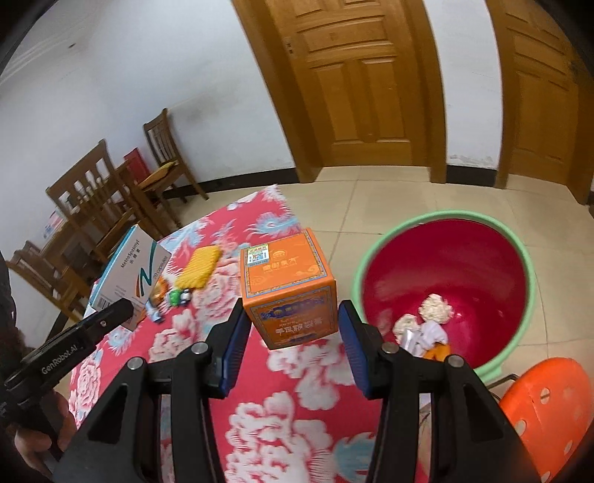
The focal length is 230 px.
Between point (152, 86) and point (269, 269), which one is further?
point (152, 86)

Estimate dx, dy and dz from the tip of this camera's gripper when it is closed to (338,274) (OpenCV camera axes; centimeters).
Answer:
(18.6, 8.4, 82.9)

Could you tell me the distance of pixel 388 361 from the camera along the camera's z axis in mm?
68

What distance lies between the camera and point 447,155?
1008mm

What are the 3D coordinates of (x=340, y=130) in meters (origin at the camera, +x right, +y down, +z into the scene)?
(0.307, -0.785, 1.383)

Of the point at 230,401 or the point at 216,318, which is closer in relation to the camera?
the point at 230,401

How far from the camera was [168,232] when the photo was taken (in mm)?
1463

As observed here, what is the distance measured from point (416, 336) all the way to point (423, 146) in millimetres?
1326

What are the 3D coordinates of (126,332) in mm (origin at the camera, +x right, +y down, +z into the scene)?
(-293, 150, 297)

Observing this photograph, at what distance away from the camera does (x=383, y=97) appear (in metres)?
1.098

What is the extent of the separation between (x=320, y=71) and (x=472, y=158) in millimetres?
1054

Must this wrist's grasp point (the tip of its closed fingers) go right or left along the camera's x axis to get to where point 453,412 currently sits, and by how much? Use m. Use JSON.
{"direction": "right", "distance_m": 0.046}

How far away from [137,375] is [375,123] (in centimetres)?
156.7

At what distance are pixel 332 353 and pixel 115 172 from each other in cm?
131.9

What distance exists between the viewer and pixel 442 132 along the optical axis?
3.019 ft

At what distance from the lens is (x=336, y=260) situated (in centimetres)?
101.6

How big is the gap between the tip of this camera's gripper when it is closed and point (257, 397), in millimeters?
130

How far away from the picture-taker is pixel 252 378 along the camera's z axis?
202mm

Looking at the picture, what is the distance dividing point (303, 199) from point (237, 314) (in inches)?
54.53

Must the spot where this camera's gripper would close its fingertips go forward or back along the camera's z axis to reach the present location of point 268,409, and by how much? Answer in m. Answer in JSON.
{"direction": "forward", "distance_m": 0.045}

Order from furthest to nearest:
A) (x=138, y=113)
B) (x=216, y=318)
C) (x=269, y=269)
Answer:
1. (x=138, y=113)
2. (x=216, y=318)
3. (x=269, y=269)

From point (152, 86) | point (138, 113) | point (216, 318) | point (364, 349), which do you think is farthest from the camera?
point (138, 113)

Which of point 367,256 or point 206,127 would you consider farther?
point 206,127

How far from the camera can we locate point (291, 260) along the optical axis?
11.4 centimetres

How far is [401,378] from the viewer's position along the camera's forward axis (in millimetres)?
58

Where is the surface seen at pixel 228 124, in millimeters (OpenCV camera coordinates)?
(-478, -872, 1422)

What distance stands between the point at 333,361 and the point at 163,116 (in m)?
1.988
